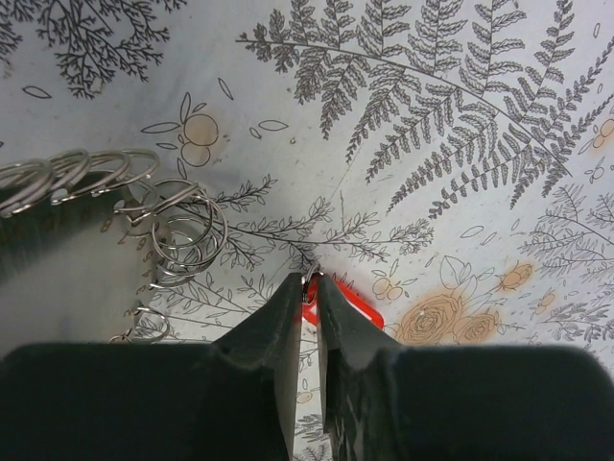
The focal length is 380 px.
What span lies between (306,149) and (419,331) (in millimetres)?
127

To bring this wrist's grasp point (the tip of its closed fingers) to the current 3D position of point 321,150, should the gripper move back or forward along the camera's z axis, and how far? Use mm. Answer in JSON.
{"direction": "back", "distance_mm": 22}

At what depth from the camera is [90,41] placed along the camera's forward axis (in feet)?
0.30

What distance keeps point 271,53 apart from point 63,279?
8.0 cm

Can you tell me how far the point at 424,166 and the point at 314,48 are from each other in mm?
63

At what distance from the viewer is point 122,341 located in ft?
0.42

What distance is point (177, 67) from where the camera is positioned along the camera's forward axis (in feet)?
0.33

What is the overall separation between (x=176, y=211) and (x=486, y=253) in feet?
0.48

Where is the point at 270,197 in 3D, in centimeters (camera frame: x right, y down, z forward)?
(-1.4, -1.3, 13.0)

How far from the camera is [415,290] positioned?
18.3 cm

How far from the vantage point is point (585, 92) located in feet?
0.50

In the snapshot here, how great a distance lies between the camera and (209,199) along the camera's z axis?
0.402 feet

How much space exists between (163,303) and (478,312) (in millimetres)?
167

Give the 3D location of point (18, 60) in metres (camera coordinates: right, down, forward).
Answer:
(-0.070, -0.042, 0.089)

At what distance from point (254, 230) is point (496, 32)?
0.351 feet

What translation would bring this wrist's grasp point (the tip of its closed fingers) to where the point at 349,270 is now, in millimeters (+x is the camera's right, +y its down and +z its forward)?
(17, -3, 12)

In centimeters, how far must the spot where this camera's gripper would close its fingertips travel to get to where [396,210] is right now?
4.6

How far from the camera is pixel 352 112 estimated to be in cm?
12.4

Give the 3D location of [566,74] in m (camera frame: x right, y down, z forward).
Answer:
(0.100, -0.063, 0.145)

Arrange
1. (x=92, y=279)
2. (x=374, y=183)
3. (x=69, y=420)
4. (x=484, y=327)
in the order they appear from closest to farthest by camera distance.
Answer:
(x=69, y=420), (x=92, y=279), (x=374, y=183), (x=484, y=327)

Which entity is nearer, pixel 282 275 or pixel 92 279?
pixel 92 279

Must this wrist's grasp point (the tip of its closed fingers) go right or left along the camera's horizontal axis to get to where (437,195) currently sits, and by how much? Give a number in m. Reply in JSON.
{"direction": "right", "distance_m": 0.053}

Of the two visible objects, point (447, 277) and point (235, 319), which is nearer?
point (235, 319)

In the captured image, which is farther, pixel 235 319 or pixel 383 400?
pixel 235 319

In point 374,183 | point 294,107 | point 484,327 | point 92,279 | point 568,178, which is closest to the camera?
point 92,279

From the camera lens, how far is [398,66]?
4.76 inches

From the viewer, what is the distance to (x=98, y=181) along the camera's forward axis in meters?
0.08
